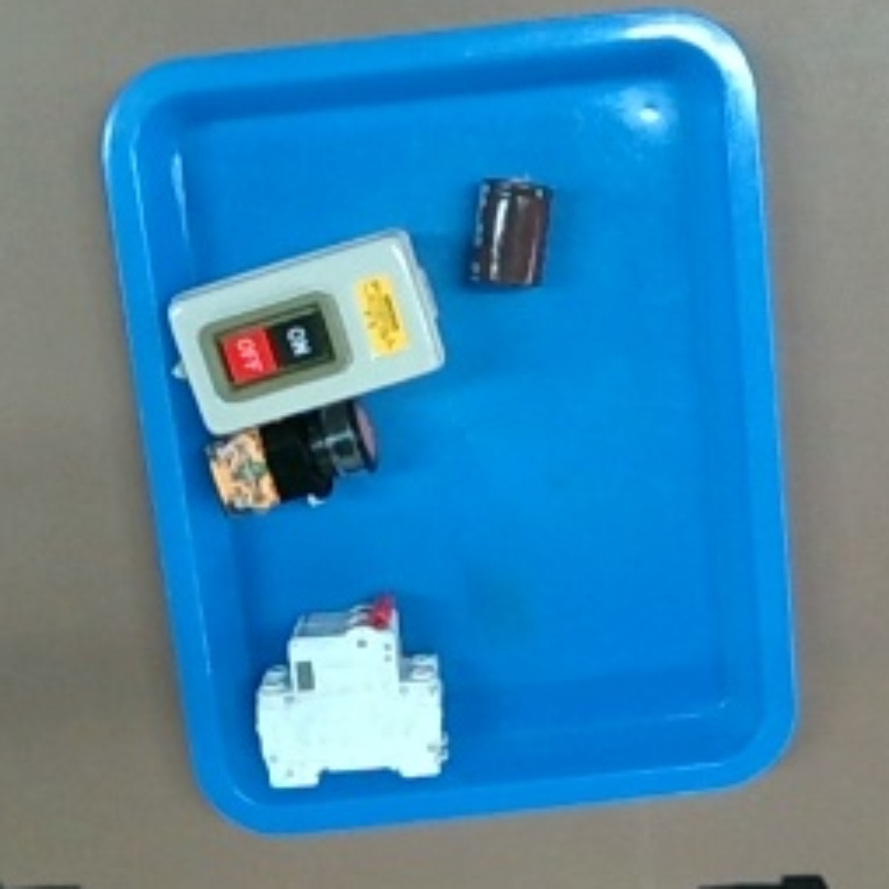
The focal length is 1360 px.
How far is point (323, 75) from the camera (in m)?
0.542
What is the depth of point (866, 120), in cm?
57.4
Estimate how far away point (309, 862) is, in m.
0.631
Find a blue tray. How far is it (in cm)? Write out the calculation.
Pixel: (572, 512)
Edges: (420, 37), (502, 810)
Apparent size = sqrt((502 - 420)**2 + (810 - 37)**2) = 777 px
Real size ~ 32.8 cm
Distance = focal length * real size / apparent size = 1360 * 32.8 / 777 = 57.4 cm
